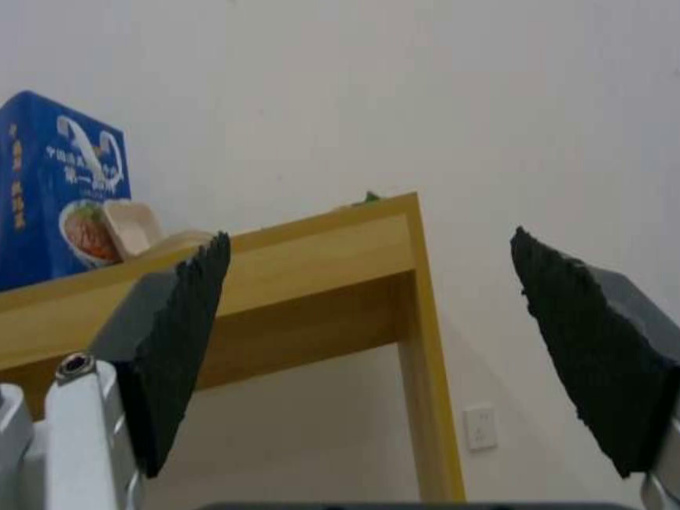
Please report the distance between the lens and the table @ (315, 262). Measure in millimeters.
670
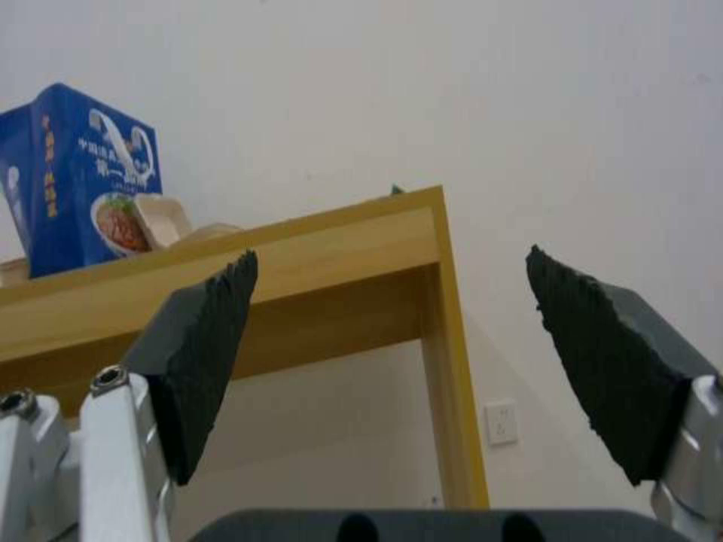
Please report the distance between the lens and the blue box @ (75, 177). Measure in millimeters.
718
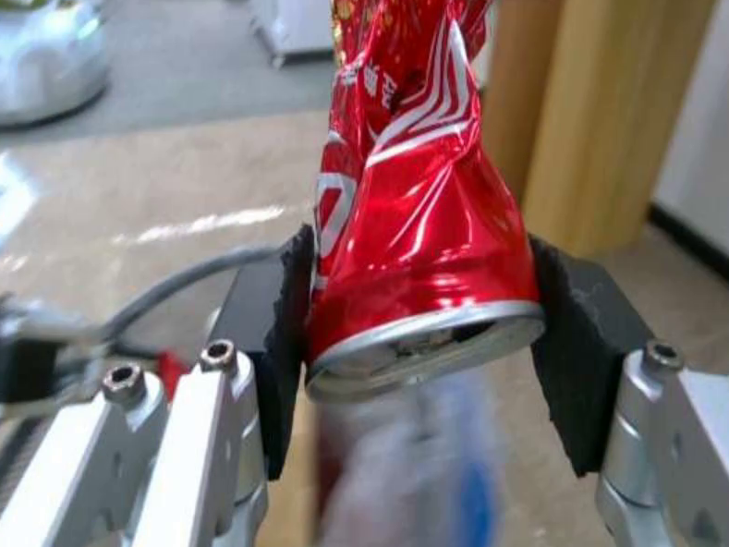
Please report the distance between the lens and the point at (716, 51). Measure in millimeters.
1033
